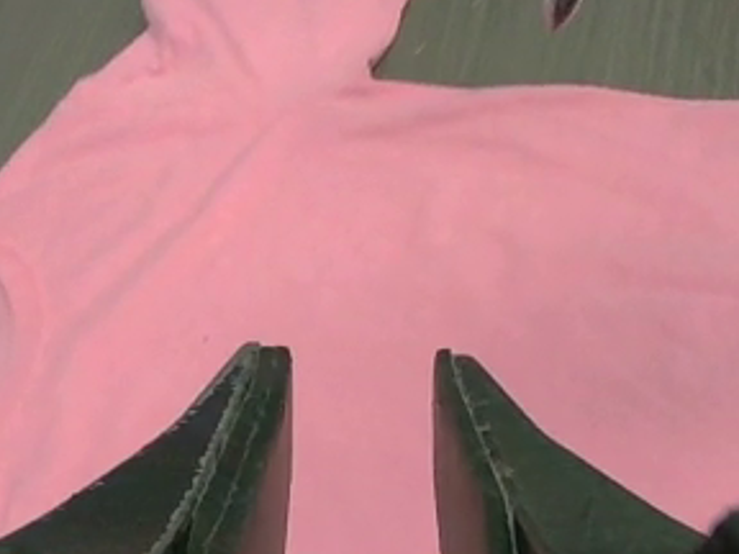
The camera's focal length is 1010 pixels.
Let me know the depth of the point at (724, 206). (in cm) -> 49.4
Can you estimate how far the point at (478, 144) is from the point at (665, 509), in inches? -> 8.8
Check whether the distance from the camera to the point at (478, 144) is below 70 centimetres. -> yes
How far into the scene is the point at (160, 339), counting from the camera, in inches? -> 21.4
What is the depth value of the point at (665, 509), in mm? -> 428
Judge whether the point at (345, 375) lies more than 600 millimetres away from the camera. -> no
